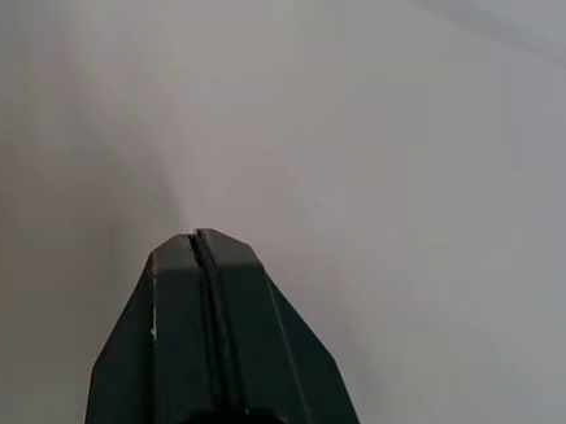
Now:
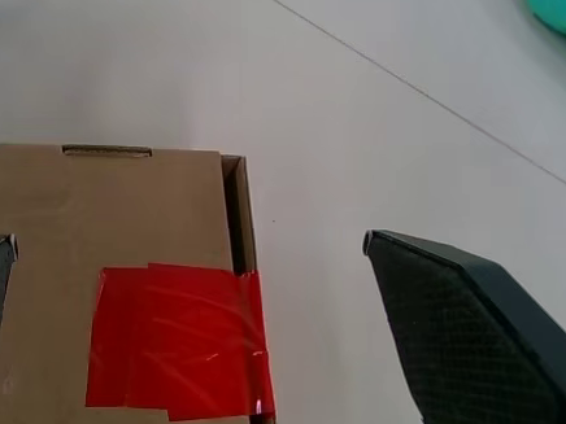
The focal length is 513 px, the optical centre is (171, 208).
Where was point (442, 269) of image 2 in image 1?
on the gripper
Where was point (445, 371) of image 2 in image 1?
on the gripper
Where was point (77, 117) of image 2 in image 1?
out of view
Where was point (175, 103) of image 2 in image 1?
out of view
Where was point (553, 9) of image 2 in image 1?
out of view
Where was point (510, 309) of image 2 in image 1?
on the gripper
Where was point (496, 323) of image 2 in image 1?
on the gripper
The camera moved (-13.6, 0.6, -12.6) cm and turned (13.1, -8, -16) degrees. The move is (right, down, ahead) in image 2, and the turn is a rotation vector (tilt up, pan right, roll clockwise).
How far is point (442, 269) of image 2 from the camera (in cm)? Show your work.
In image 1: it moves with the camera, so can't triangulate
Estimated depth ≈ 7.5 cm
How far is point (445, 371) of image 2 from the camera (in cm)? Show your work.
In image 1: it moves with the camera, so can't triangulate
Estimated depth ≈ 7.4 cm
